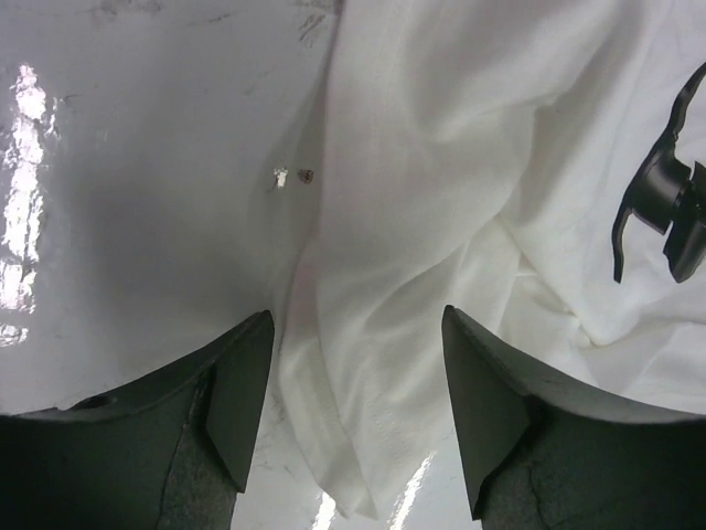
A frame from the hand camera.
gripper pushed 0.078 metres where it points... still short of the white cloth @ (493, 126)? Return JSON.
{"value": false}
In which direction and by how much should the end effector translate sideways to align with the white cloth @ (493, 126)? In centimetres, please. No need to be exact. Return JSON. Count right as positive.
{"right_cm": 5}
